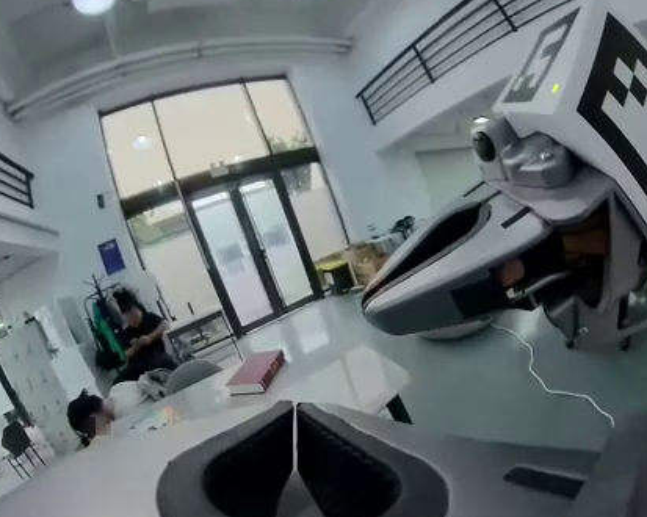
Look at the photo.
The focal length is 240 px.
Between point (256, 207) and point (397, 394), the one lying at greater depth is point (256, 207).
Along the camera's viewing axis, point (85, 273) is 7 ft out.
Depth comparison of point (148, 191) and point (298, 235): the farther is point (298, 235).
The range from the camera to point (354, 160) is 14 ft.
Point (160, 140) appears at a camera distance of 10 ft.
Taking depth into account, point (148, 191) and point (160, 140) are 3 ft apart.
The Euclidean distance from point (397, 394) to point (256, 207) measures 12 ft.
